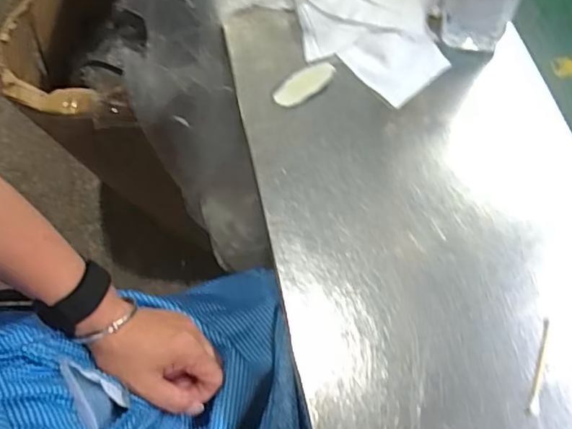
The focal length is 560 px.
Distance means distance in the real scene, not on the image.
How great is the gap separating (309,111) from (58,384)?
291 millimetres

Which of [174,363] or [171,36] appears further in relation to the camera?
[171,36]

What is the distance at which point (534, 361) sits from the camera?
387mm

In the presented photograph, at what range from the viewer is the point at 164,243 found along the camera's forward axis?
1.205m

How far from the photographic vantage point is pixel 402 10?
1.652 feet

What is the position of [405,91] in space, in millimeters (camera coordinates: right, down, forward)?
(105, -108, 496)

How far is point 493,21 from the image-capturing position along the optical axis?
47.9 centimetres

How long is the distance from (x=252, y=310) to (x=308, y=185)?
14.3 centimetres

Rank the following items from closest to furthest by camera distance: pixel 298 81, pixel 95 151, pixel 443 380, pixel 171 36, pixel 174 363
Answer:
pixel 443 380
pixel 174 363
pixel 298 81
pixel 171 36
pixel 95 151

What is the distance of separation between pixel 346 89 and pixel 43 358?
1.072 ft

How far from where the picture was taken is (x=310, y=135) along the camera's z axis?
479 millimetres

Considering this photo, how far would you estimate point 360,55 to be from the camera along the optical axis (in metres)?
0.516

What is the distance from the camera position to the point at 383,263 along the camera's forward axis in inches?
16.70

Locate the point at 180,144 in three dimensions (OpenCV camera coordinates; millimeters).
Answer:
(-136, -91, 731)

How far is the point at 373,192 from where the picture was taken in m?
0.452

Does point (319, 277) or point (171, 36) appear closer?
point (319, 277)

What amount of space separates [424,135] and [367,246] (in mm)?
113

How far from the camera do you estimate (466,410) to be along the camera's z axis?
1.238 ft

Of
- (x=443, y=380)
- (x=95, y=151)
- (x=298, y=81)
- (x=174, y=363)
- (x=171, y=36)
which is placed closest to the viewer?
(x=443, y=380)

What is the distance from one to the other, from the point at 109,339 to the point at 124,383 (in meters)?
0.035

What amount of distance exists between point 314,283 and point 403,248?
0.074 meters

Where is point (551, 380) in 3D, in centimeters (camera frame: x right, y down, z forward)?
(17.9, 11.2, 38.0)

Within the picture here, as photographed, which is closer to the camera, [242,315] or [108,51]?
[242,315]
